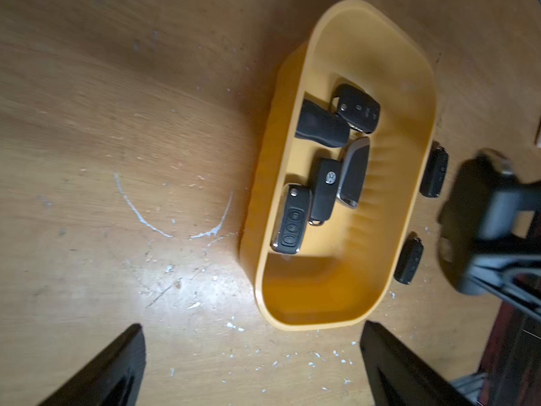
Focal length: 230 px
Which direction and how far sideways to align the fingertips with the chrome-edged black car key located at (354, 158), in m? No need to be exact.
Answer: Right: 0.12 m.
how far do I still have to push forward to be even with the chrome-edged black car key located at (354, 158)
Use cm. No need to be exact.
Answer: Around 19 cm.
